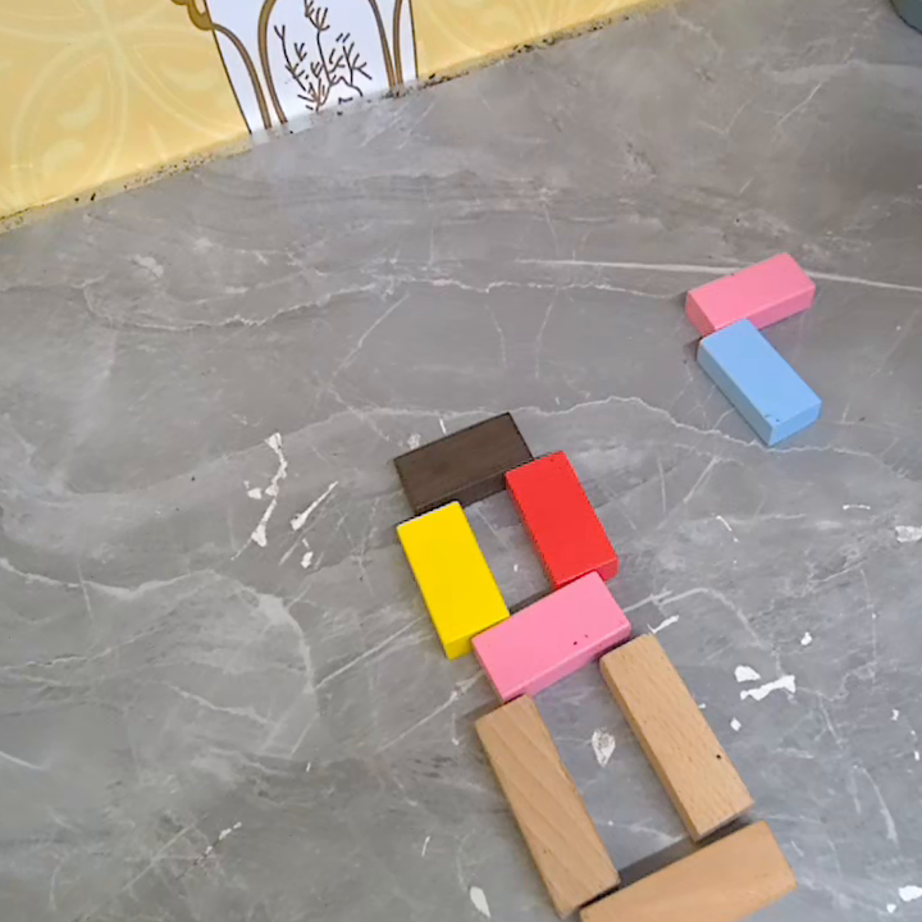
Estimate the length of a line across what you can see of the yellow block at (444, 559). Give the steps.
Actual size ≈ 5.7 cm
Edge pixels: (424, 514), (477, 633)
Apparent size = √((477 - 424)² + (633 - 514)²) = 130 px
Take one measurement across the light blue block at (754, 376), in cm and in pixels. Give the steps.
Actual size ≈ 6.2 cm
Edge pixels: (718, 332), (800, 430)
Apparent size = √((800 - 718)² + (430 - 332)²) = 128 px
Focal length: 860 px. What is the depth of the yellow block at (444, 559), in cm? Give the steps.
Distance = focal length × actual size / apparent size = 860 × 5.7 / 130 = 37.7 cm
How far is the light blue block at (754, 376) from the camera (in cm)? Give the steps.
Distance = focal length × actual size / apparent size = 860 × 6.2 / 128 = 41.7 cm
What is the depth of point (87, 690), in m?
0.364
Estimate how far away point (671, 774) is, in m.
0.321
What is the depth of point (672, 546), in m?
0.384
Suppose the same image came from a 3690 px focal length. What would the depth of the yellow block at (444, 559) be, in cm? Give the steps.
Distance = focal length × actual size / apparent size = 3690 × 5.7 / 130 = 161.8 cm
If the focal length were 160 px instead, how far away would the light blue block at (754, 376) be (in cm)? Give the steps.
Distance = focal length × actual size / apparent size = 160 × 6.2 / 128 = 7.8 cm
